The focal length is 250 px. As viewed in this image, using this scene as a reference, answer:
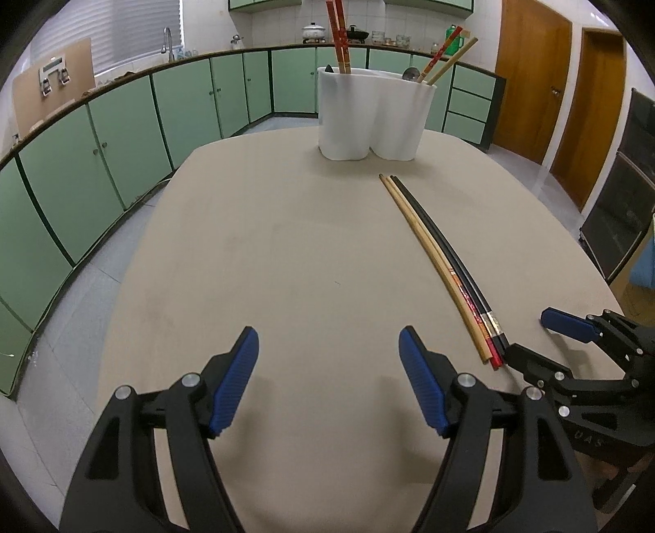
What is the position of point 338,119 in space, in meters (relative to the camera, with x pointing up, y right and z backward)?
(0.179, 0.011, -0.263)

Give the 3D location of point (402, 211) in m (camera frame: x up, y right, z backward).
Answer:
(0.057, 0.072, -0.238)

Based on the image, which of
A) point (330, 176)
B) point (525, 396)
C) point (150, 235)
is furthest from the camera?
point (330, 176)

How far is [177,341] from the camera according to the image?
0.469ft

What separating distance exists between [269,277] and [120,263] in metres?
1.126

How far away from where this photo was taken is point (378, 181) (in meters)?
0.278

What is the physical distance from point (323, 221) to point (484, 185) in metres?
0.247

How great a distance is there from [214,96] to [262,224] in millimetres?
1789

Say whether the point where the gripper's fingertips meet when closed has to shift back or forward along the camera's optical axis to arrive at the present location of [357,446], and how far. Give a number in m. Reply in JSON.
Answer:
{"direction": "back", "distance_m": 0.024}

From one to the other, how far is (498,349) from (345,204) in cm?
18.7

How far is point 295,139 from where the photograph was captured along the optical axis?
366 mm

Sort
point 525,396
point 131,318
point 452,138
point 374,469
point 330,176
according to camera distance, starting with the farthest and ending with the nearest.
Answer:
point 452,138 → point 330,176 → point 131,318 → point 374,469 → point 525,396

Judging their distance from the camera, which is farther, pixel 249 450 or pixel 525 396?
pixel 249 450

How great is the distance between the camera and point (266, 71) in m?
1.782

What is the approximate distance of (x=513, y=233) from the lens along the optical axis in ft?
0.740

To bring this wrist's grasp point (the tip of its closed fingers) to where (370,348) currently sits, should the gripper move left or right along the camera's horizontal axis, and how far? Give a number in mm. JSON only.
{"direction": "right", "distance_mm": 25}

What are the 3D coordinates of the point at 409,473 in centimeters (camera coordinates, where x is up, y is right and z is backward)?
(-10.7, 4.2, -9.4)

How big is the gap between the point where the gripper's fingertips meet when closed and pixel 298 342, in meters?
0.028

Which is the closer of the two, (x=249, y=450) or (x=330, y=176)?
(x=249, y=450)

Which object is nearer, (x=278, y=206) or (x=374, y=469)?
(x=374, y=469)

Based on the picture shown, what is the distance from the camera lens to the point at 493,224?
9.26 inches

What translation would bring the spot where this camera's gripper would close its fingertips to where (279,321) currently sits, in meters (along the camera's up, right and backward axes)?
(0.001, -0.032, -0.027)

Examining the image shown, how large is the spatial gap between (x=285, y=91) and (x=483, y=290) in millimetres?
2562

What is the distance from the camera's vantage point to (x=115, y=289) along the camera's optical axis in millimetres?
762

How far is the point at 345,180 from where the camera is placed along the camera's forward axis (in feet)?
0.907

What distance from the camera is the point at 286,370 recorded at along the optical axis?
13.6 centimetres

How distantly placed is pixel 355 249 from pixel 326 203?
0.069 m
